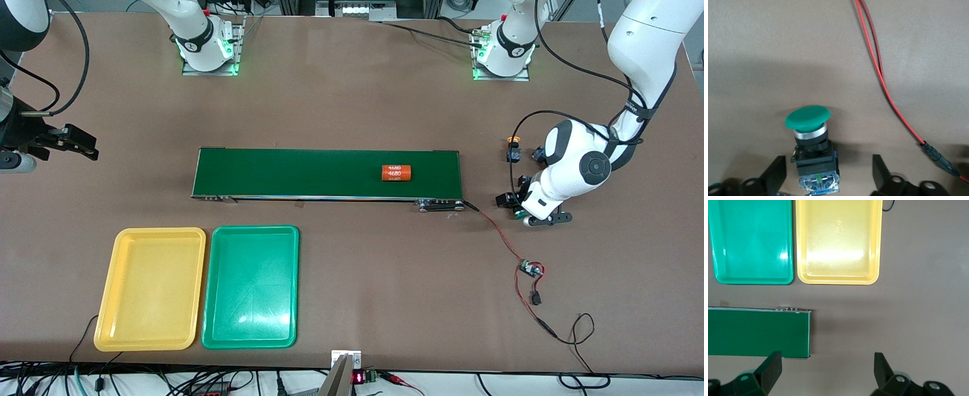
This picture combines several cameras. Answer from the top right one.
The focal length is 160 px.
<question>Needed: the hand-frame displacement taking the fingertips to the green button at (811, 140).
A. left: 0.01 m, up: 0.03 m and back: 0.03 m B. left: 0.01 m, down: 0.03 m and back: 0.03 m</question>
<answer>A. left: 0.01 m, up: 0.03 m and back: 0.03 m</answer>
